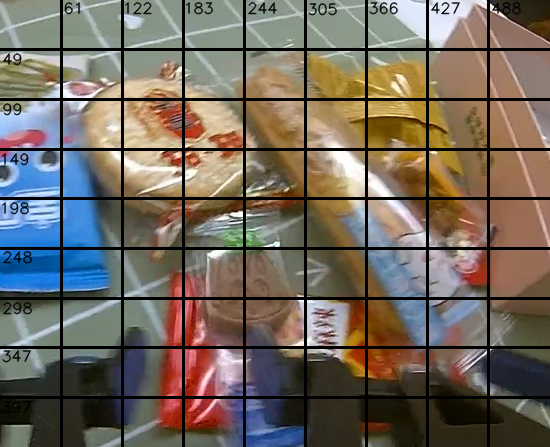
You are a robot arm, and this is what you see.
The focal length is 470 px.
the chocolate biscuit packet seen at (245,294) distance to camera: 18 cm
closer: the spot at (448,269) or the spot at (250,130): the spot at (448,269)
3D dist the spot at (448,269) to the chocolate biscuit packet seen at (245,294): 9 cm
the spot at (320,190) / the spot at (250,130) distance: 5 cm
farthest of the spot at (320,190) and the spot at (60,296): the spot at (320,190)
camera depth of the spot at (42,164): 18 cm
